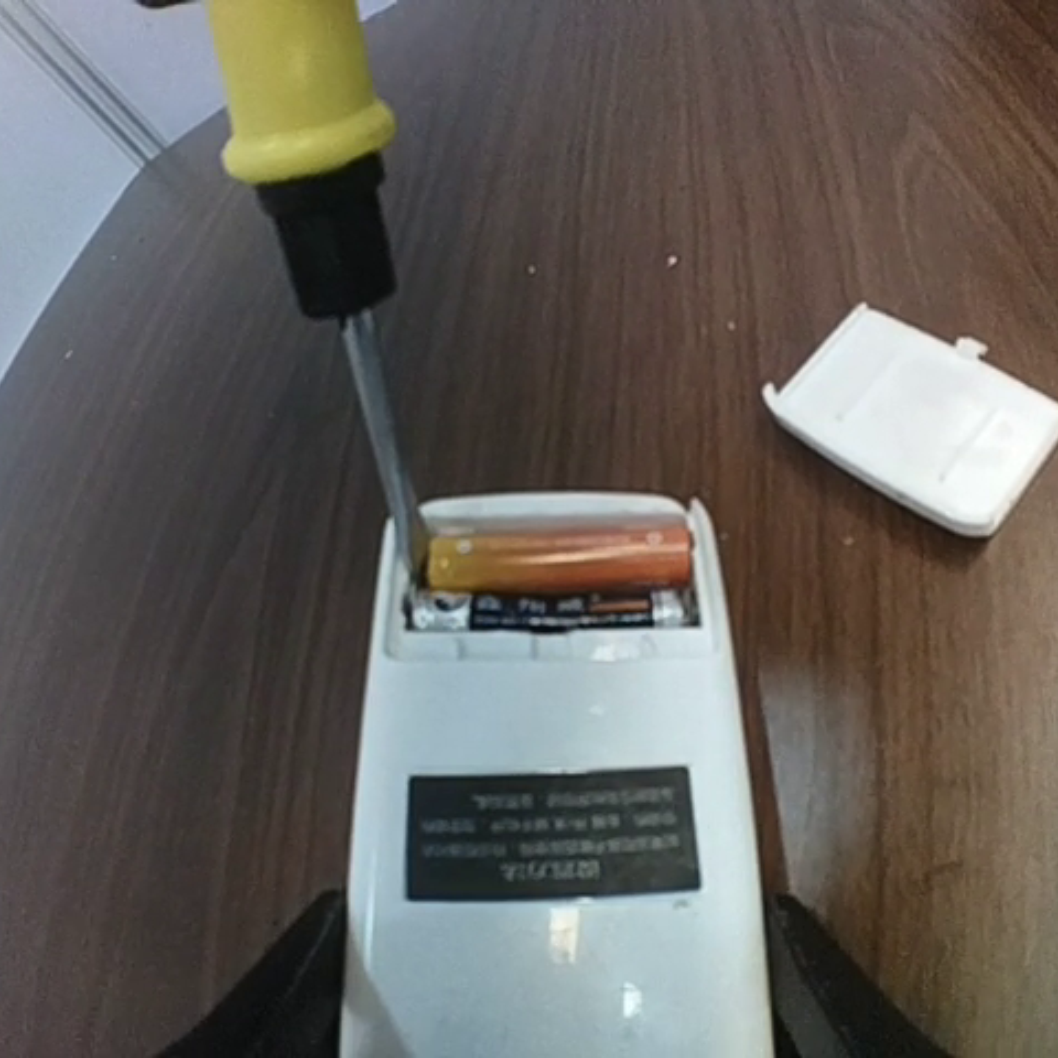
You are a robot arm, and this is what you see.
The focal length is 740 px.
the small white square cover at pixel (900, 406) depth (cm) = 12.2
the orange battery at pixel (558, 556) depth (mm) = 116
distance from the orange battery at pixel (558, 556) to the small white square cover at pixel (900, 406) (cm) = 6.8
